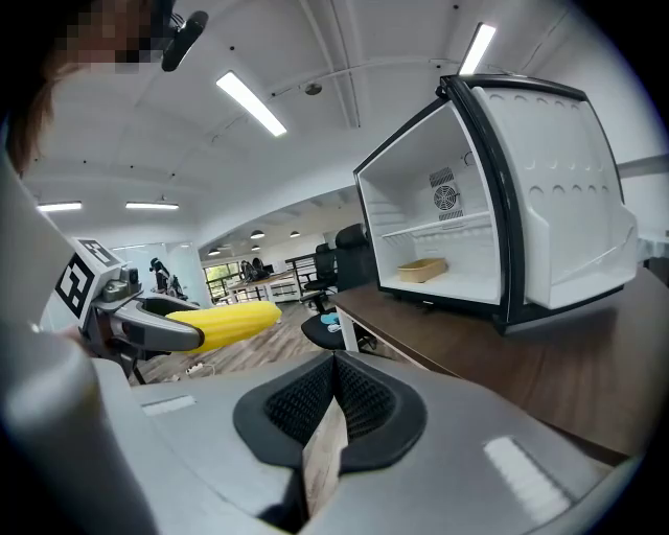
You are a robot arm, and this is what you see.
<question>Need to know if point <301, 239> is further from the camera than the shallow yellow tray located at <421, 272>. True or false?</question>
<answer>True.</answer>
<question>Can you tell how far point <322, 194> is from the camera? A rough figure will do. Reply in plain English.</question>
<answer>The depth is 325 centimetres.</answer>
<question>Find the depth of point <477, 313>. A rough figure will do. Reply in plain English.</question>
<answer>The camera is 29 centimetres from point <477, 313>.</answer>
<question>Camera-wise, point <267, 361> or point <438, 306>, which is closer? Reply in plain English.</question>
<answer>Pretty sure it's point <438, 306>.</answer>
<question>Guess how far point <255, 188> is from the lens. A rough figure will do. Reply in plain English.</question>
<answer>Depth: 331 centimetres.</answer>
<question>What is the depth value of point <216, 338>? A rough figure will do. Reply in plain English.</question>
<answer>I'd say 15 centimetres.</answer>
